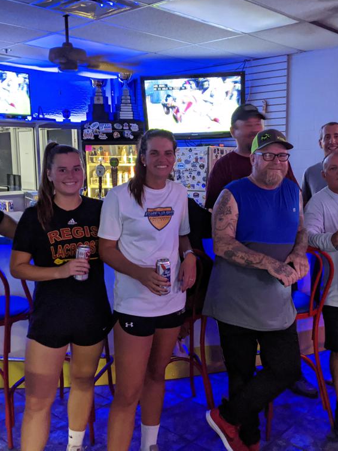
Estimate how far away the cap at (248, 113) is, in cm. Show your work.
Edge pixels: (230, 123), (265, 117)
Actual size ≈ 21.7 cm
Size in pixels = √((265 - 230)² + (123 - 117)²) = 36 px
Focal length ≈ 480 px
Depth = focal length · actual size / size in pixels = 480 · 21.7 / 36 = 289.3 cm
